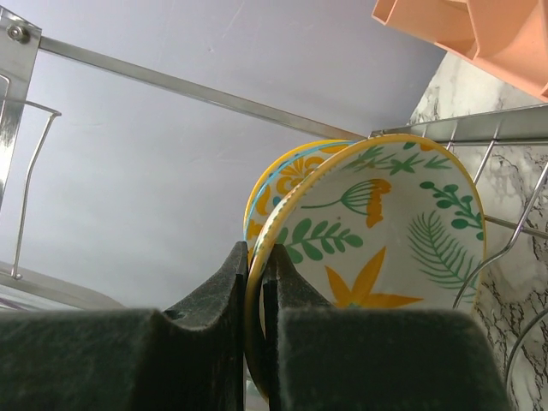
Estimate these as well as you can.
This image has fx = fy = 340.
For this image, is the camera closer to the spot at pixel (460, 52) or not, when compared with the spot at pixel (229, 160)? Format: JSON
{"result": true}
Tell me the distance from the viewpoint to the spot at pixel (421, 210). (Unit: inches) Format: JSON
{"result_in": 7}
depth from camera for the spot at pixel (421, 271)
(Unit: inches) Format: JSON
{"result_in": 7}
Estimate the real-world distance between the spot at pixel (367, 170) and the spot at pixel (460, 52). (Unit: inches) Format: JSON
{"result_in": 7}
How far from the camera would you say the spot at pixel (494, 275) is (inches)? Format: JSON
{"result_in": 8}
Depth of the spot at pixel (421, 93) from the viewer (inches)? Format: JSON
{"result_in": 17}
